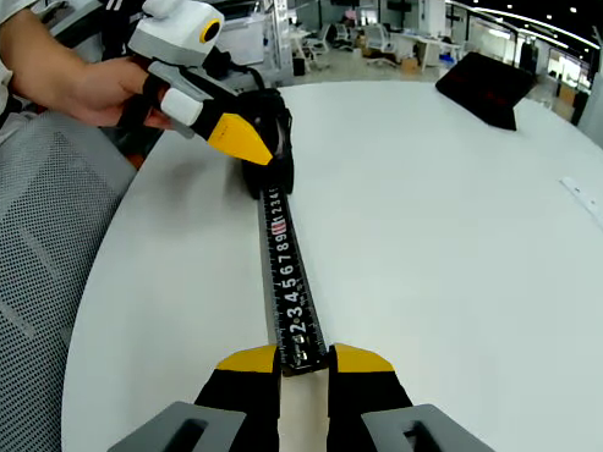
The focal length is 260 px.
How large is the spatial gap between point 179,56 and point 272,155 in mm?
127

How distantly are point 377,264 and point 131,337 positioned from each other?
181 millimetres

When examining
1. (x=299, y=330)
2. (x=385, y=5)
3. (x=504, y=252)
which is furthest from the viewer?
(x=385, y=5)

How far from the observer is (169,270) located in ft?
0.591

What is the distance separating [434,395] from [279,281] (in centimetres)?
11.3

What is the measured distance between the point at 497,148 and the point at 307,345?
0.363 m

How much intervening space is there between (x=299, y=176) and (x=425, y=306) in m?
0.166

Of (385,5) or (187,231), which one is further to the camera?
(385,5)

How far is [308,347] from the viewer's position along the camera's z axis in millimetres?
110

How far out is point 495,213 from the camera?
19.6 cm

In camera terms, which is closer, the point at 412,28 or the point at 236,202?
the point at 236,202

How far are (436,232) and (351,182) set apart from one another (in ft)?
0.300

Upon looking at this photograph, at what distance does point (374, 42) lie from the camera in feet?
11.413

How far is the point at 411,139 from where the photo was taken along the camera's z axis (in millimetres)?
294

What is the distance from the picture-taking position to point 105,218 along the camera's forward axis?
0.247 meters

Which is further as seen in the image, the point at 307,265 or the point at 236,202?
the point at 236,202

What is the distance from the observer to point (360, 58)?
371.6 cm

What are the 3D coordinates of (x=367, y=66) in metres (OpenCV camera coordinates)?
(1.008, -2.443, 3.347)

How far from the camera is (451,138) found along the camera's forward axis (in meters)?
0.297

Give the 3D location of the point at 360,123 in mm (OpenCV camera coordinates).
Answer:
(80, -140, 330)

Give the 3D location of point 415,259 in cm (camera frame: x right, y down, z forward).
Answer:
(8.1, 2.5, 17.3)

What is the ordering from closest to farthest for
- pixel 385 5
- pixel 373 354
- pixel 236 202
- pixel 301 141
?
pixel 373 354, pixel 236 202, pixel 301 141, pixel 385 5

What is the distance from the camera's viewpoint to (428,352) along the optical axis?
125 millimetres
